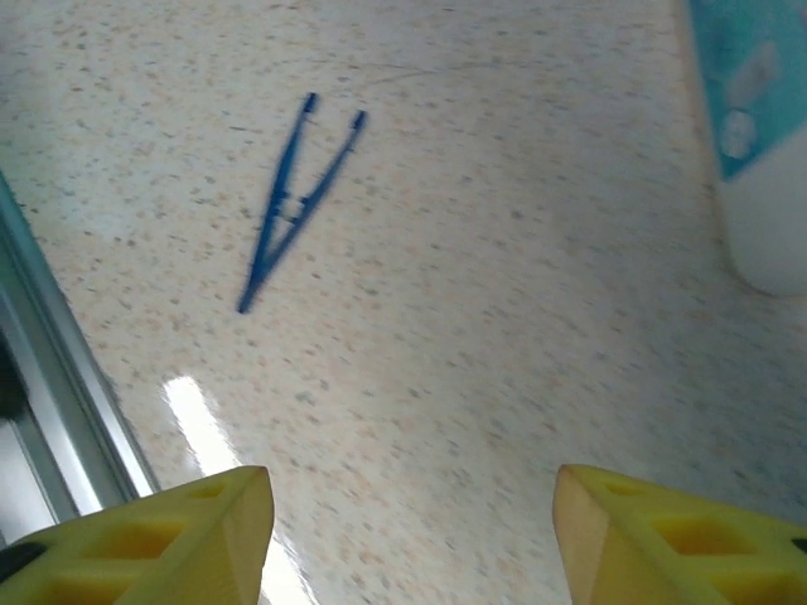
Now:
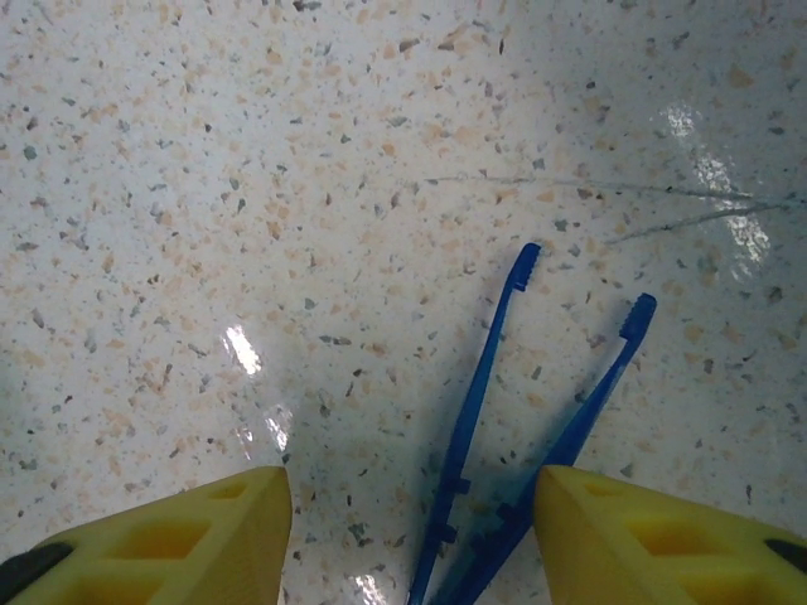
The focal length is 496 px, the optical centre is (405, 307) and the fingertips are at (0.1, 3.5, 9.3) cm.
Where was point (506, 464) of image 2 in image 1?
[303, 182]
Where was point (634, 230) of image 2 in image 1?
[372, 80]
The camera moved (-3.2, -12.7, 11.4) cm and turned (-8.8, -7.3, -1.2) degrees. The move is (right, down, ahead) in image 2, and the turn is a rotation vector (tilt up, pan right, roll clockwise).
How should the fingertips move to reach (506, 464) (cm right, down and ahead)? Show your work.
Same point in image 1: (303, 182)
Lens distortion: small
Corrected for the turn = (303, 182) rotated by (8.8, 7.3, 1.2) degrees = (368, 99)
Shift in y = 99 - 464 = -365 px
Pixels from centre = 99 - 307 = -208 px
Depth = (focal length · move down - pixels from centre · move ahead) / shift = (496 · (-12.7) - (-208) · 11.4) / (-365) = (-6299.2 - (-2371.2)) / (-365) = -3928 / (-365) = 10.8 cm
Right of the camera = (x - centre x) · depth / focal length = (506 - 405) · 10.8 / 496 = 2.2 cm
Down from the camera = (y - centre y) · depth / focal length = (464 - 307) · 10.8 / 496 = 3.4 cm
From the fingertips = (right, down, depth) - fingertips = (2.2, 3.4, 10.8) - (0.1, 3.5, 9.3) = (2.1, -0.1, 1.5) cm
Would closing now pinch that exact spot? maybe
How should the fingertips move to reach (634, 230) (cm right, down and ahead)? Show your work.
Same point in image 1: (372, 80)
Lens distortion: small
Corrected for the turn = (372, 80) rotated by (8.8, 7.3, 1.2) degrees = (441, -20)
Shift in y = -20 - 230 = -250 px
Pixels from centre = -20 - 307 = -327 px
Depth = (focal length · move down - pixels from centre · move ahead) / shift = (496 · (-12.7) - (-327) · 11.4) / (-250) = (-6299.2 - (-3727.8)) / (-250) = -2571.4 / (-250) = 10.3 cm
Right of the camera = (x - centre x) · depth / focal length = (634 - 405) · 10.3 / 496 = 4.8 cm
Down from the camera = (y - centre y) · depth / focal length = (230 - 307) · 10.3 / 496 = -1.6 cm
From the fingertips = (right, down, depth) - fingertips = (4.8, -1.6, 10.3) - (0.1, 3.5, 9.3) = (4.7, -5.1, 1.0) cm
Would closing now pinch that exact spot? no
